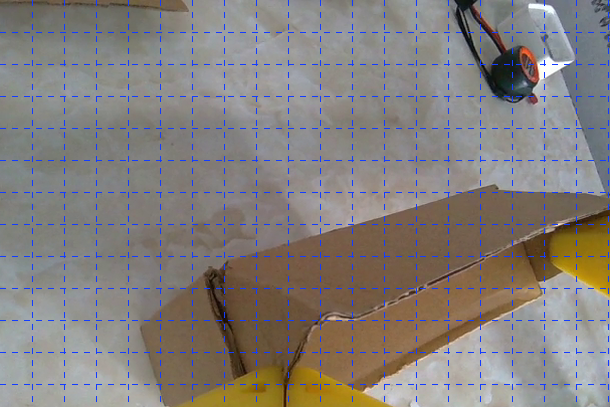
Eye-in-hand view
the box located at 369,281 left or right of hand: Right
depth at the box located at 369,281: 9.9 centimetres
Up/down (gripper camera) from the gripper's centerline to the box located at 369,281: Up
